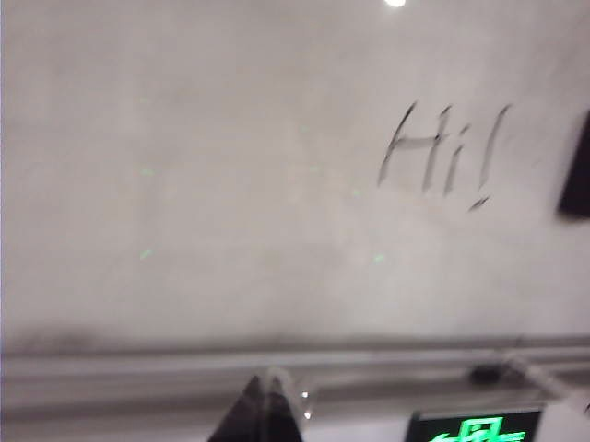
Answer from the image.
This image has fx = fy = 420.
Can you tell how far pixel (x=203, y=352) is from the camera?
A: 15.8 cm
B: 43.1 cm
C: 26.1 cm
B

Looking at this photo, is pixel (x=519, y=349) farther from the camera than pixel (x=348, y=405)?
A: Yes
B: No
A

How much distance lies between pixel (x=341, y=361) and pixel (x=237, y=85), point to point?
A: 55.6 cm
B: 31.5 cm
B

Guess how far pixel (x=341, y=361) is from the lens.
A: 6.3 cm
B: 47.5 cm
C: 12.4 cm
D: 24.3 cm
B

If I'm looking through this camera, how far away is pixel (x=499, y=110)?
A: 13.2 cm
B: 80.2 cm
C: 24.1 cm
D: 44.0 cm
D

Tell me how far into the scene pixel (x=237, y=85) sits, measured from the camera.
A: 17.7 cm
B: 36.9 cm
B

